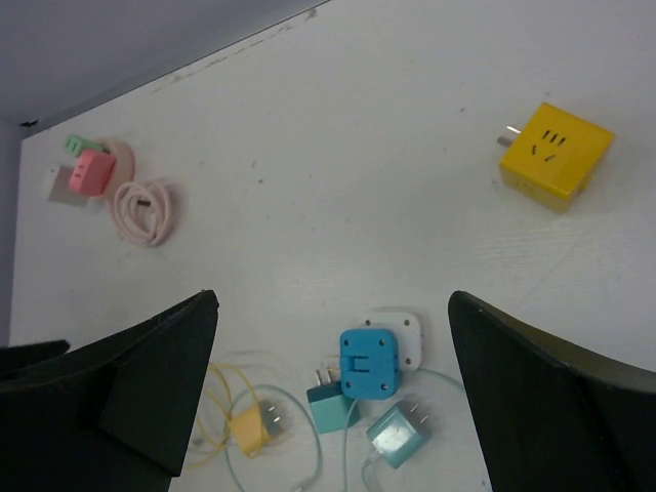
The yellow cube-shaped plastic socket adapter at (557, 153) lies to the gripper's right.
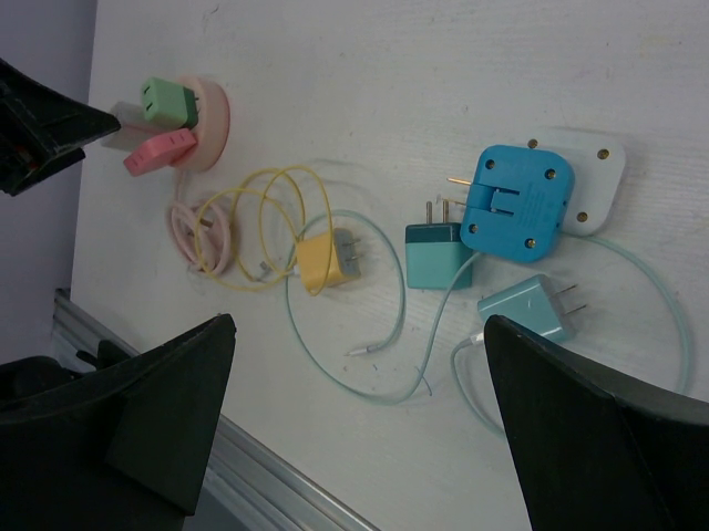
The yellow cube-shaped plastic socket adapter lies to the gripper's left.
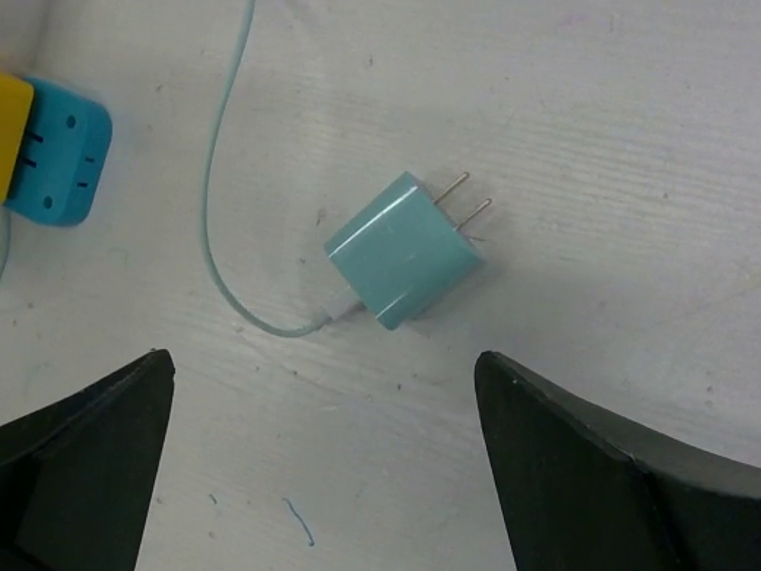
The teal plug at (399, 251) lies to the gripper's right.
